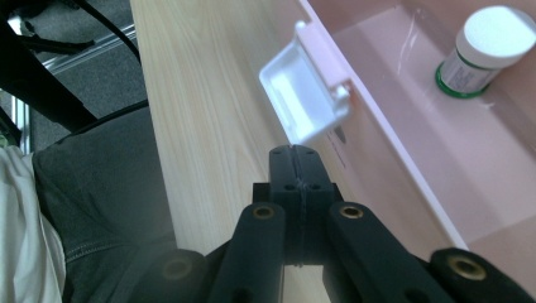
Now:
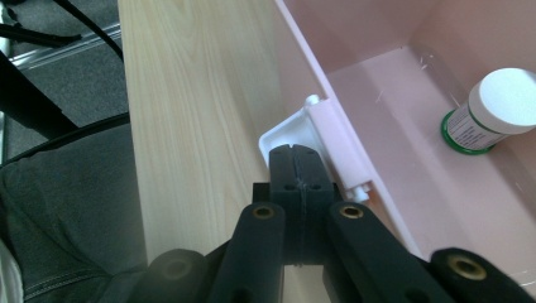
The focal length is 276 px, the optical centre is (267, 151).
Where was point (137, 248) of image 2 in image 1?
[160, 217]
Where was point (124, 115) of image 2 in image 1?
[141, 103]
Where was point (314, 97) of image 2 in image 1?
[301, 23]
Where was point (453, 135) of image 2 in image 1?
[446, 81]
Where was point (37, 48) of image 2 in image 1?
[55, 56]
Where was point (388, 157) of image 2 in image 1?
[386, 106]
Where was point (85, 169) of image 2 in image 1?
[109, 149]
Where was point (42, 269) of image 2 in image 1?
[78, 237]
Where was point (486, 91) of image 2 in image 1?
[470, 29]
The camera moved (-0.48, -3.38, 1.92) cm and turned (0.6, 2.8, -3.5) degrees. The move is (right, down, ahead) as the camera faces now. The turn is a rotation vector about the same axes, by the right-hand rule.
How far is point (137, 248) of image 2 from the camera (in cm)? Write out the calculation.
Match in image 1: (160, 217)
Lens distortion: small
With the camera's turn undone = (160, 217) rotated by (-0.6, -2.8, 3.5) degrees = (140, 214)
Disparity in y = 214 - 248 = -34 px
Pixels from centre = 214 - 151 = 63 px
Depth = (focal length * move down - pixels from centre * move ahead) / disparity = (276 * (-3.38) - 63 * 1.92) / (-34) = (-932.88 - 120.96) / (-34) = -1053.84 / (-34) = 31.0 cm
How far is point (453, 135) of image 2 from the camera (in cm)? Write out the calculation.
Match in image 1: (446, 81)
Lens distortion: small
With the camera's turn undone = (446, 81) rotated by (-0.6, -2.8, 3.5) degrees = (431, 96)
Disparity in y = 96 - 135 = -39 px
Pixels from centre = 96 - 151 = -55 px
Depth = (focal length * move down - pixels from centre * move ahead) / disparity = (276 * (-3.38) - (-55) * 1.92) / (-39) = (-932.88 - (-105.6)) / (-39) = -827.28 / (-39) = 21.2 cm
